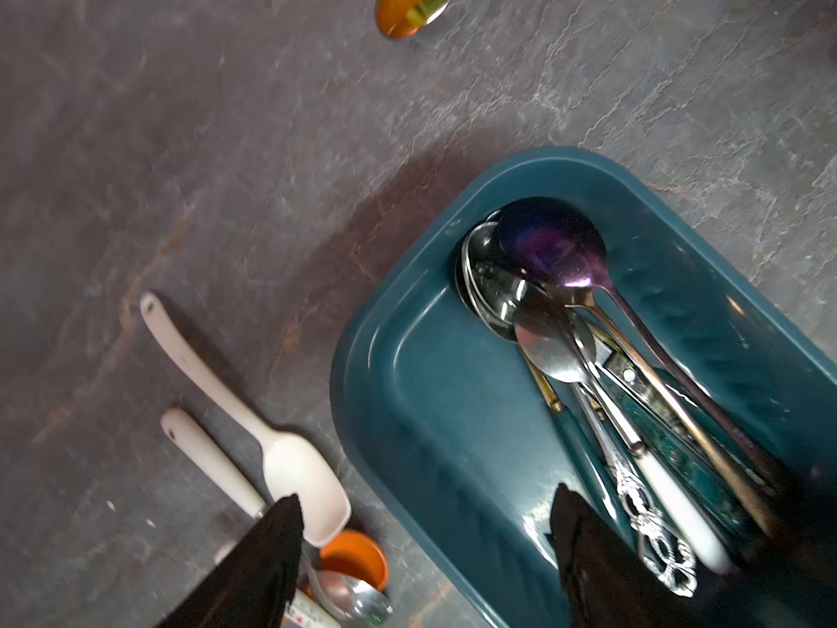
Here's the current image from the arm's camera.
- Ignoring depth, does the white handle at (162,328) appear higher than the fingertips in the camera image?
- Yes.
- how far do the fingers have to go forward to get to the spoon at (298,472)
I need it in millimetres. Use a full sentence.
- Along where the gripper points, the separation between its tips and the spoon at (298,472) is 85 mm.
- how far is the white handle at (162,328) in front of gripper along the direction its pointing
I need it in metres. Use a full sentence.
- Depth-wise, along the approach, the white handle at (162,328) lies in front of the fingers by 0.128 m.
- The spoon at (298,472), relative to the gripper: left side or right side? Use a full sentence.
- To bring the tool in line with the spoon at (298,472), nudge it left.
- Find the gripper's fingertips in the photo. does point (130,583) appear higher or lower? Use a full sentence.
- Point (130,583) is lower in the photo.
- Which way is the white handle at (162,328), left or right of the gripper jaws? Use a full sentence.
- To center on the white handle at (162,328), the arm must translate left.
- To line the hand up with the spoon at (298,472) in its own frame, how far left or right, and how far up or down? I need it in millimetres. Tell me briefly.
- It's 77 mm left and 86 mm down.
